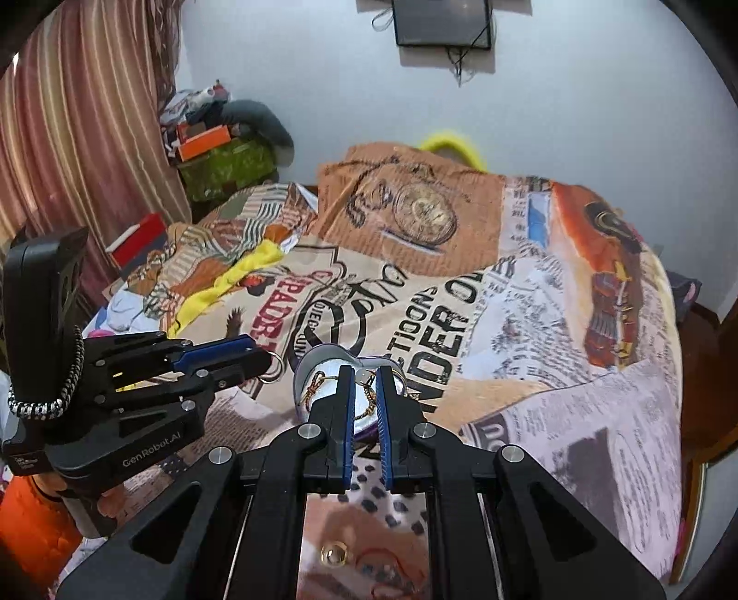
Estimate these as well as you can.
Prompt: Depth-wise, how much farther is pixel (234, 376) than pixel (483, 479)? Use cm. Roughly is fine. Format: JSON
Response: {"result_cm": 9}

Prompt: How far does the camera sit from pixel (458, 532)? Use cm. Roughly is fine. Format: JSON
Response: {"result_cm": 4}

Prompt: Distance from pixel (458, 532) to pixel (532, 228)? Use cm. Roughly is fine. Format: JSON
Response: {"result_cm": 61}

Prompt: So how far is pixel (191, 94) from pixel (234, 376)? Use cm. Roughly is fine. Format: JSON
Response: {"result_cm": 195}

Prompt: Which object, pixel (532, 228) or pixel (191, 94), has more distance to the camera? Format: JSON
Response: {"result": "pixel (191, 94)"}

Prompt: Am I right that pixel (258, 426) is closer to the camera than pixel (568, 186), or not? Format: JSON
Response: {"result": true}

